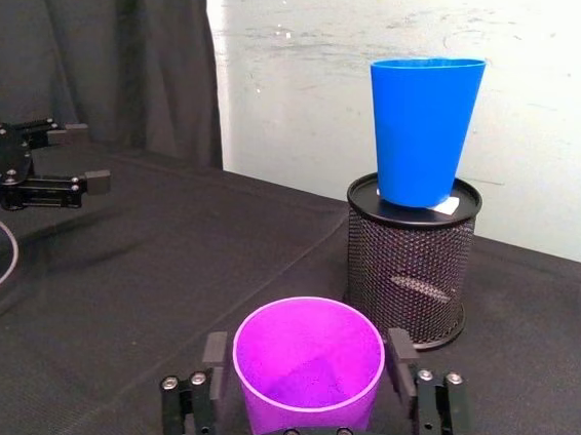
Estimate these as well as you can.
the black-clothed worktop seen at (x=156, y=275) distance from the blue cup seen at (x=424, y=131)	26 cm.
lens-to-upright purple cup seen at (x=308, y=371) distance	18 cm.
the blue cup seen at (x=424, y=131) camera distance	22 cm.
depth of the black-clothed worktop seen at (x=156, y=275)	36 cm.
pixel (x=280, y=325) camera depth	17 cm.
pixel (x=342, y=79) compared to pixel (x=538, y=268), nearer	Pixel (x=538, y=268).
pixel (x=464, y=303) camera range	32 cm.
